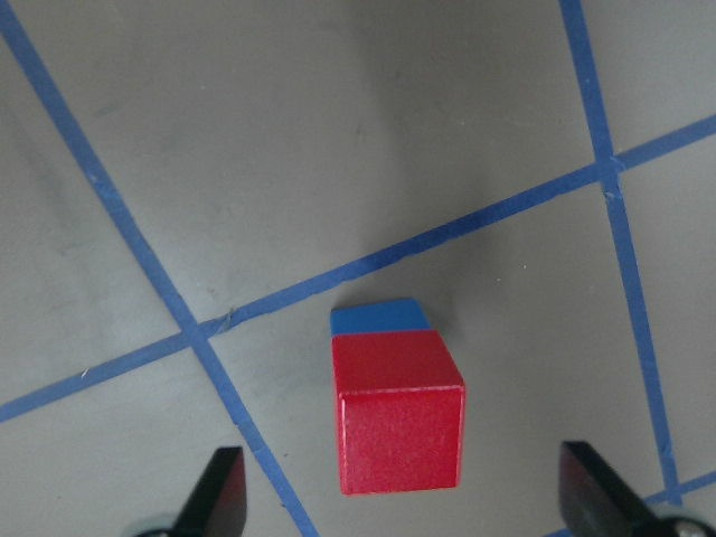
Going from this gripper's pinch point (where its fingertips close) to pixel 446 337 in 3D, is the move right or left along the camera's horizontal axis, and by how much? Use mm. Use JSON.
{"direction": "right", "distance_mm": 38}

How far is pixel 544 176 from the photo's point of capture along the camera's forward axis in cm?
26.8

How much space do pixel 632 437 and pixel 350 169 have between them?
0.252 metres

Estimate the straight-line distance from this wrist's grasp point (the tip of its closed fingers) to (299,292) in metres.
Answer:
0.134

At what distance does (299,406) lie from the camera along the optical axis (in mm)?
304

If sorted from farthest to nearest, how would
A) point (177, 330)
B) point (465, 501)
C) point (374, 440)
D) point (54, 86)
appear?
point (465, 501), point (177, 330), point (54, 86), point (374, 440)

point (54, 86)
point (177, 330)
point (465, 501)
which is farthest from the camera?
point (465, 501)

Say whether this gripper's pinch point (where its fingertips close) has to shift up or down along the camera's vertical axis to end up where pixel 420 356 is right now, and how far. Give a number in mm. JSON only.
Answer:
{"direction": "up", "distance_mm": 21}

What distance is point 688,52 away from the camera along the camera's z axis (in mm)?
253

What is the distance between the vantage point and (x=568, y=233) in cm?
28.1

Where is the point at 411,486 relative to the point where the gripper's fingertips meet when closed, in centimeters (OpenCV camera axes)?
(0.9, 3.0, 5.0)

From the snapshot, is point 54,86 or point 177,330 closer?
point 54,86

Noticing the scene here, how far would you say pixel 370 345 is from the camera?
0.750 ft

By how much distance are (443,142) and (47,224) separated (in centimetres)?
19.9

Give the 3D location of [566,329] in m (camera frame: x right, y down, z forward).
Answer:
(0.120, 0.035, 0.302)

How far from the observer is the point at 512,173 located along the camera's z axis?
0.874ft

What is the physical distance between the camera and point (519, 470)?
13.23 inches

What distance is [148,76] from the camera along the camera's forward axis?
0.772ft

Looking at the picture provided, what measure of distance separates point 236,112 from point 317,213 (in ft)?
0.201

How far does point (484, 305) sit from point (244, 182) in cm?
14.6

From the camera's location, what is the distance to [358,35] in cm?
23.7

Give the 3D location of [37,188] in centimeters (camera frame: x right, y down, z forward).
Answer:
(-15.4, -3.8, 24.8)

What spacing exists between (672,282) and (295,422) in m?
0.233

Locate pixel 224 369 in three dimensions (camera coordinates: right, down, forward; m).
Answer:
(-0.076, 0.057, 0.291)

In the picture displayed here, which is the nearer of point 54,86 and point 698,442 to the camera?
point 54,86

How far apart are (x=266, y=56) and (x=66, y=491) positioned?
0.276 m
